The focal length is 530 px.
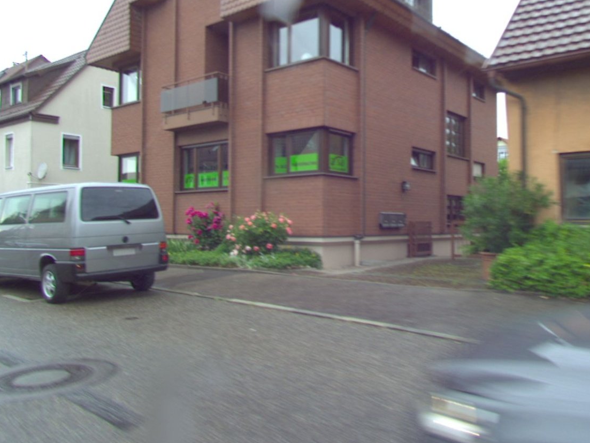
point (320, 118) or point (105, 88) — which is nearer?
point (320, 118)

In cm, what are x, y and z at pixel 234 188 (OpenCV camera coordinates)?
(-164, -89, 1484)

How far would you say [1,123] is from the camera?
24.5 meters

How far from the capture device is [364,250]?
14.2 m

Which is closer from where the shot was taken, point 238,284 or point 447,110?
point 238,284

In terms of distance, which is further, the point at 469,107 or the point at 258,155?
the point at 469,107

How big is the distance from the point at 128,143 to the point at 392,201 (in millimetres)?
9256

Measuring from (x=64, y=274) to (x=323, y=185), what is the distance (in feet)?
20.1

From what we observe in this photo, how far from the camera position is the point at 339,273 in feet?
40.8

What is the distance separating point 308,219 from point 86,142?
624 inches

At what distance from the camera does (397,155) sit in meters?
15.3

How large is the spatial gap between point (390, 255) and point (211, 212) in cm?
524

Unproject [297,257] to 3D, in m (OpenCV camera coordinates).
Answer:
(0.07, 0.85, 13.26)

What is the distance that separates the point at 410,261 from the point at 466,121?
6671 mm

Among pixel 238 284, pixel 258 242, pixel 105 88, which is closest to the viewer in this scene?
pixel 238 284

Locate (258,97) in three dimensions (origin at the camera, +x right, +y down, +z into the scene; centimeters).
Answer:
(-97, -320, 1425)

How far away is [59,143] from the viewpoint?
78.9 feet

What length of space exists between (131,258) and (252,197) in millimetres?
5526

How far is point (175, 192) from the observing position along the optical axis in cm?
1661

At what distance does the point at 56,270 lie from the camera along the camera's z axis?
8.64 meters

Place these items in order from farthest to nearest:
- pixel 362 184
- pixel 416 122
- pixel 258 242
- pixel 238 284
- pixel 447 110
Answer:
pixel 447 110 > pixel 416 122 > pixel 362 184 > pixel 258 242 > pixel 238 284

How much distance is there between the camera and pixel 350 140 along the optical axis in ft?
45.4

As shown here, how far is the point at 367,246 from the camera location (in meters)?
14.4
